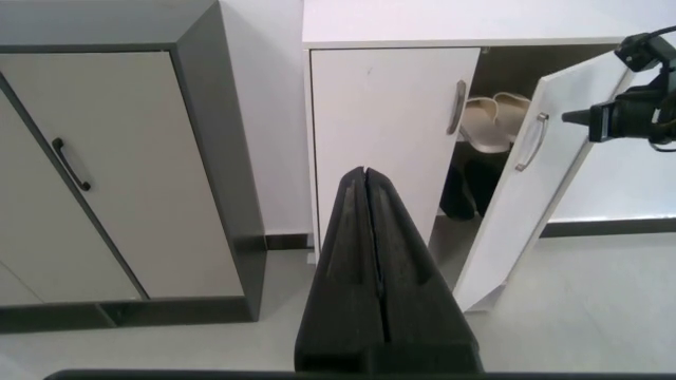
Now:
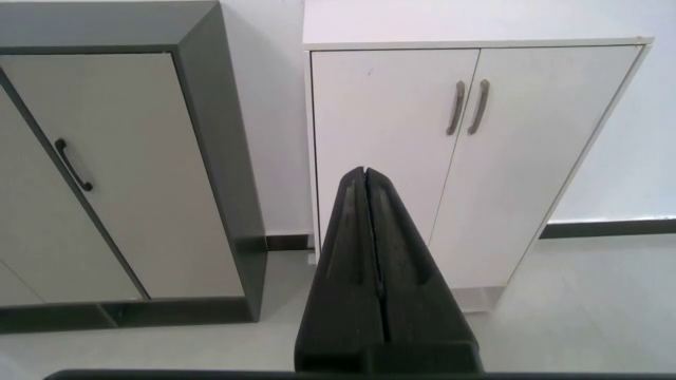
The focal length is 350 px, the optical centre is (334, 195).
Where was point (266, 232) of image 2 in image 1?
[266, 232]
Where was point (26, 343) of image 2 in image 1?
[25, 343]
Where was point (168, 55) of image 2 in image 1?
[166, 54]
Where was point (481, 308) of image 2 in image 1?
[481, 307]
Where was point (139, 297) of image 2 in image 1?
[139, 296]
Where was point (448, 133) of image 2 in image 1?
[448, 132]
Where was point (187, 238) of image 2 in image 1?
[186, 237]
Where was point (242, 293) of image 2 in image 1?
[241, 293]
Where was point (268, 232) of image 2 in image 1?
[268, 232]
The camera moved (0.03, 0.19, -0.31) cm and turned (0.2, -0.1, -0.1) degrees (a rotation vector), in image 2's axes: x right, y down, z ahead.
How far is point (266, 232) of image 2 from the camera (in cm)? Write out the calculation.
Same point in image 1: (266, 232)
Lens distortion: small
Without the rotation = (266, 232) rotated by (-0.2, 0.1, 0.1) degrees = (267, 233)
Parallax in x = 267 - 266 = 1 px, too small to triangulate
Depth: about 125.8 cm
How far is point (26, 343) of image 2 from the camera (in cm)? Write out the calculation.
Same point in image 1: (25, 343)
Lens distortion: small
Without the rotation = (25, 343) rotated by (-0.2, 0.1, 0.1) degrees = (25, 344)
Parallax in x = 25 - 26 = -1 px, too small to triangulate
Depth: about 104.6 cm
